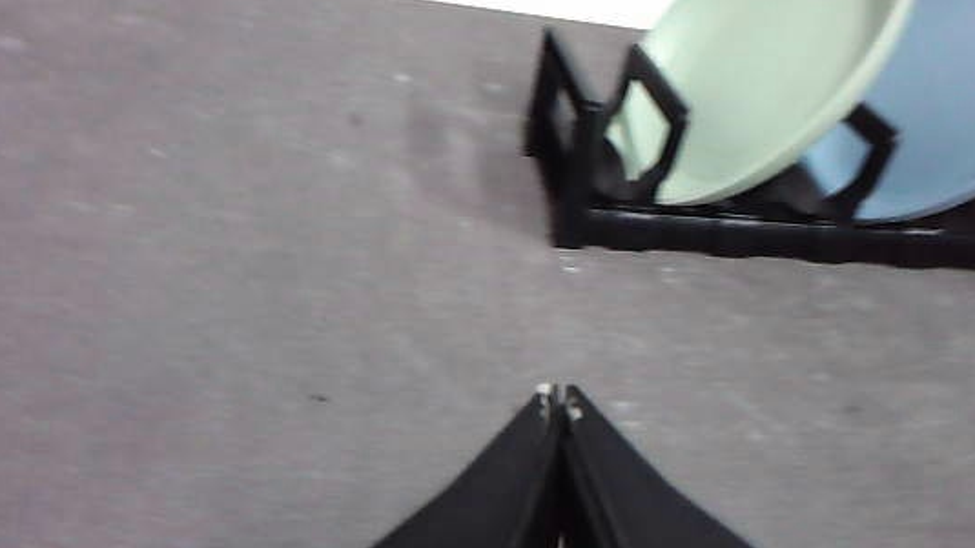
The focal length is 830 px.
Please report the left/right offset of the green plate at 773,37 from the gripper. Reply in plain English. -> Looks like 0.124 m right.
For the gripper to line up with the green plate at 773,37, what vertical move in the tool frame is needed? Reply in plain English. -> A correction of 0.018 m up.
How far to go forward till I'm level with the green plate at 773,37? Reply in plain English. -> 0.375 m ahead.
